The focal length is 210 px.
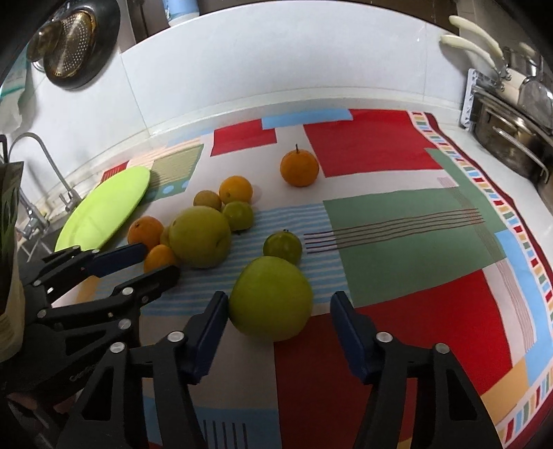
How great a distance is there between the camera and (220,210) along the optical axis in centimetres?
20.9

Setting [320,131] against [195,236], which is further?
[320,131]

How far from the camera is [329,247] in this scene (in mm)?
167

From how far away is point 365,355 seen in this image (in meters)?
0.066

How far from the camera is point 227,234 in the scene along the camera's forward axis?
159 millimetres

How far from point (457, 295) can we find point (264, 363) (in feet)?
0.503

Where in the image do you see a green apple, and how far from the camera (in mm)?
(271, 299), 101 mm

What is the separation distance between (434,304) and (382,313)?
45 millimetres

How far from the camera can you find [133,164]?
1.109 feet

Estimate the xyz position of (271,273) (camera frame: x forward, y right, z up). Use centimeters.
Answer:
(10.7, -0.4, -1.8)

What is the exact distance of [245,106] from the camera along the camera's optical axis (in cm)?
32.7

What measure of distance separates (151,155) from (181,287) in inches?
12.76

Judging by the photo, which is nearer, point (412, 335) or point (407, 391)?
point (407, 391)

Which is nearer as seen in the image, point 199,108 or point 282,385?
point 282,385

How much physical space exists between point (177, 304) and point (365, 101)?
1.408 ft

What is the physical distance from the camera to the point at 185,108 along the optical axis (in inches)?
12.59

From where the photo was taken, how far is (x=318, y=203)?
0.201 metres

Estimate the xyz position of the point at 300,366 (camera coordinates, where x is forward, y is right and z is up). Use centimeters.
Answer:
(11.3, 1.3, -7.9)
